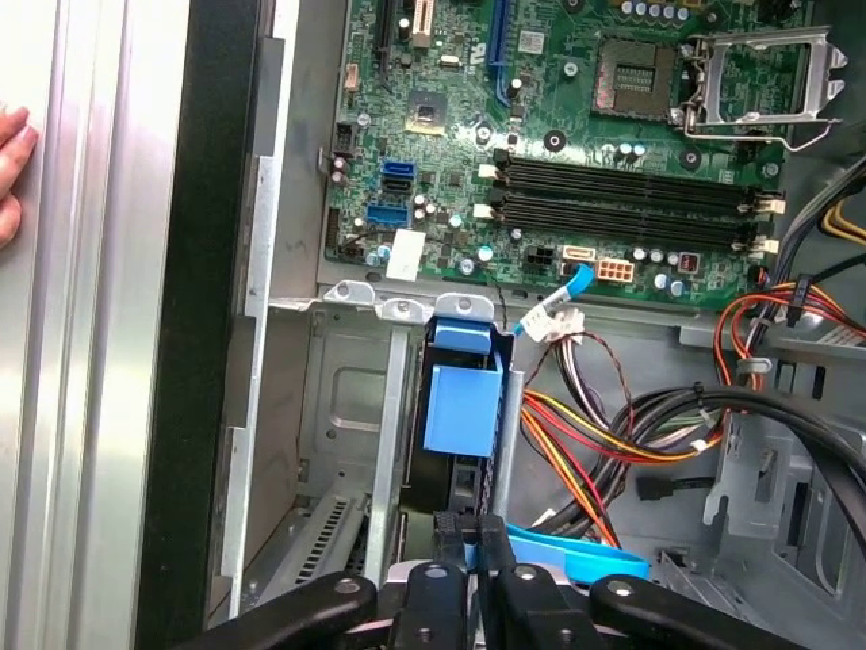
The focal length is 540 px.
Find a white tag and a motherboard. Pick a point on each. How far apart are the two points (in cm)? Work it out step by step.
White tag: at (407, 249), depth ~ 24.6 cm
Motherboard: at (509, 129), depth ~ 29.4 cm
Gap in the image plane ~ 9.2 cm
Depth gap = 29.4 - 24.6 = 4.8 cm
Total distance = sqrt(gap in the image plane**2 + depth gap**2) = sqrt(9.2**2 + 4.8**2) = 10.4 cm
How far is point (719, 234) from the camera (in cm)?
29.0
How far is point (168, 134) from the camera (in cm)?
31.7
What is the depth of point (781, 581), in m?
0.254
